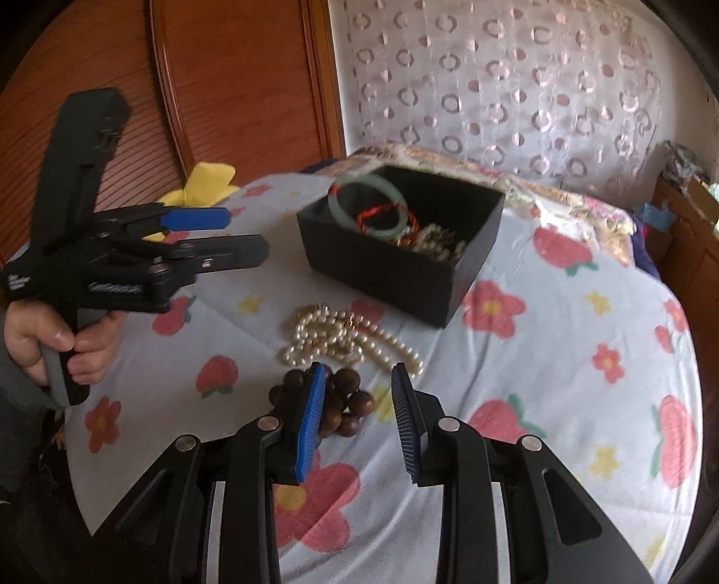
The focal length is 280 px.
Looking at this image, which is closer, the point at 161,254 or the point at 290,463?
the point at 290,463

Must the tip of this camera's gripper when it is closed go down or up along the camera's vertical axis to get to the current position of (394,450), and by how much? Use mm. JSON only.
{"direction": "down", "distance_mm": 41}

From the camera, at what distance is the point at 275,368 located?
0.173 m

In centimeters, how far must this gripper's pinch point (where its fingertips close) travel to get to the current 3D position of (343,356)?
4.4

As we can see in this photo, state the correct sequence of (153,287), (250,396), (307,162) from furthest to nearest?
(307,162), (250,396), (153,287)

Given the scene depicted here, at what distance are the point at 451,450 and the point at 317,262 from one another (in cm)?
18.5

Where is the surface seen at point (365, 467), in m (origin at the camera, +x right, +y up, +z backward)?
(0.003, -0.085, -0.124)

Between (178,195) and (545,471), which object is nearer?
(545,471)

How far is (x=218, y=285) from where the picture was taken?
0.793ft

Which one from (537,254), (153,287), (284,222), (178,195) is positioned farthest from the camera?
(178,195)

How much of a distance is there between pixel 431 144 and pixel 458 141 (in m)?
0.217

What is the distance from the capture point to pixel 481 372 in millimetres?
155

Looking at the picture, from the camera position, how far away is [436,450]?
7.2 centimetres

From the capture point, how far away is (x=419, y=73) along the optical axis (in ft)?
4.641

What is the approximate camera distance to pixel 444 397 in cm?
14.8

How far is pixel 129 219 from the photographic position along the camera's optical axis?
0.137 metres

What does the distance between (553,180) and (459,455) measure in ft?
6.953

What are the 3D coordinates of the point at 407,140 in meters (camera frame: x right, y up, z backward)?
(0.382, 1.260, -1.858)

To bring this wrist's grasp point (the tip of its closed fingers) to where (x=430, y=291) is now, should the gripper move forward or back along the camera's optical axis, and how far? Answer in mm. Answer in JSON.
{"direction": "forward", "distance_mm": 34}

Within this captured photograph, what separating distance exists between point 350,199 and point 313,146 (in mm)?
1144

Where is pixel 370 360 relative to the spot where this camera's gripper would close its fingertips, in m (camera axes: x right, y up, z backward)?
(0.006, 0.000, -0.042)

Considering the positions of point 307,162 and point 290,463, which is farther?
point 307,162

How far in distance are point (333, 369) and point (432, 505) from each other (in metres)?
0.100

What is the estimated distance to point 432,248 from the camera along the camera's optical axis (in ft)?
0.650

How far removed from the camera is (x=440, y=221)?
255mm

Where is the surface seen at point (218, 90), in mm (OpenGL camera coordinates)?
(-474, 719, -640)

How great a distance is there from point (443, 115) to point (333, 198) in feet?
6.417
